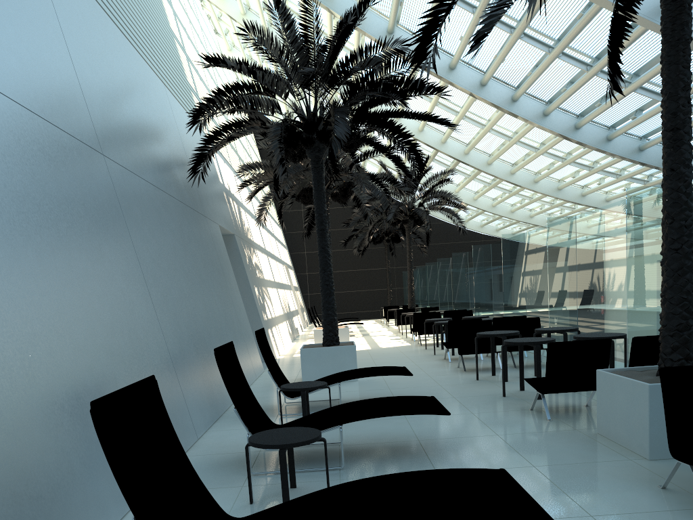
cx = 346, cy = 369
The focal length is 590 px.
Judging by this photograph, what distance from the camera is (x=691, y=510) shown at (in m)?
3.85

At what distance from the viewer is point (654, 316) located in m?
7.64

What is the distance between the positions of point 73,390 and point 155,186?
4.90 meters

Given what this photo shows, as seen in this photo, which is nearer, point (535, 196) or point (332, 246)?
point (535, 196)

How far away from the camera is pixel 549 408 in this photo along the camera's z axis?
23.7ft

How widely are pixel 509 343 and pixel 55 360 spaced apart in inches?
226

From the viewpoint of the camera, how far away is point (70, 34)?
21.2 feet

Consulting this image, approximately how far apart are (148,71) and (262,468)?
793cm

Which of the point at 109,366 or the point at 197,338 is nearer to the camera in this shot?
the point at 109,366

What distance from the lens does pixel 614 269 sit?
29.4 feet

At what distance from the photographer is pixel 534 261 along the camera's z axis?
12497 mm

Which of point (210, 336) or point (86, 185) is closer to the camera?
point (86, 185)

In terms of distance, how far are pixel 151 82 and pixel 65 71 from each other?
443 cm

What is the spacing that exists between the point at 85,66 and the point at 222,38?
74.6 feet

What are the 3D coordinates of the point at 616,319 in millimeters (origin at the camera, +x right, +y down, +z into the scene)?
(4122, -763, 9018)

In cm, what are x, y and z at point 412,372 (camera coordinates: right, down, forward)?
(126, 4, 1129)

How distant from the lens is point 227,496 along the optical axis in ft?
15.5

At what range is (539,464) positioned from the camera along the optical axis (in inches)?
198

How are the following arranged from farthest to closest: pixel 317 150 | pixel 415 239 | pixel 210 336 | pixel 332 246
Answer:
pixel 332 246, pixel 415 239, pixel 317 150, pixel 210 336

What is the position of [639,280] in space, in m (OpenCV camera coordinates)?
(3.76, -1.14, 7.57)

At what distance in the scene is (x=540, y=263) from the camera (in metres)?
12.2

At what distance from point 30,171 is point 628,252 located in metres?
6.73

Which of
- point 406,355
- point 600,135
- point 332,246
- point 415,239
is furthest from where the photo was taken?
point 332,246
